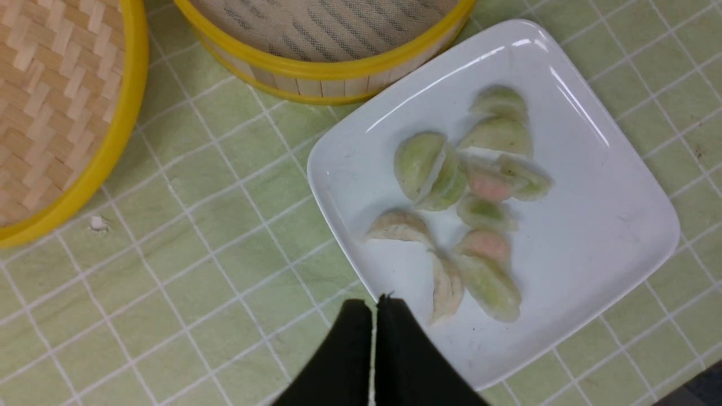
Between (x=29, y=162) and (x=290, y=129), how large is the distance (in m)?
0.20

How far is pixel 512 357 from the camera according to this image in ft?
1.30

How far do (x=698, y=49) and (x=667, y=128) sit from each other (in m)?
0.08

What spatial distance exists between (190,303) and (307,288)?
93mm

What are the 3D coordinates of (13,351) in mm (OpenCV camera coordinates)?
(-271, 110, 395)

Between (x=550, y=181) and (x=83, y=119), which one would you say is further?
(x=550, y=181)

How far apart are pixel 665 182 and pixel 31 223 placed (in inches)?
19.12

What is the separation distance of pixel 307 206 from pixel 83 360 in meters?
0.21

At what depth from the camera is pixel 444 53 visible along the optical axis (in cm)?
40.9

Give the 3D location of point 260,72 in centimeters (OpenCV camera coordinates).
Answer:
(-7.6, -10.1, 37.8)

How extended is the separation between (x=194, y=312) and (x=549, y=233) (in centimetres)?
29.1

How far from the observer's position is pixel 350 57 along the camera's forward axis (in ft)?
1.30

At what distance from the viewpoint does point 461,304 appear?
15.91 inches

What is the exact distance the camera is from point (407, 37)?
400mm

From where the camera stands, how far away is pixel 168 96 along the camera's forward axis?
420 mm

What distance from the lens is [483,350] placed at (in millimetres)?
401

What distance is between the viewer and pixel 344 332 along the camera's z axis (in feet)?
0.32

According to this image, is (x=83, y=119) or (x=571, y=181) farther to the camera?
(x=571, y=181)

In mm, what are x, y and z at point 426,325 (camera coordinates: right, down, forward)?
(49, 91, 400)

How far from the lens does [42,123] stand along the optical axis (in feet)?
1.26
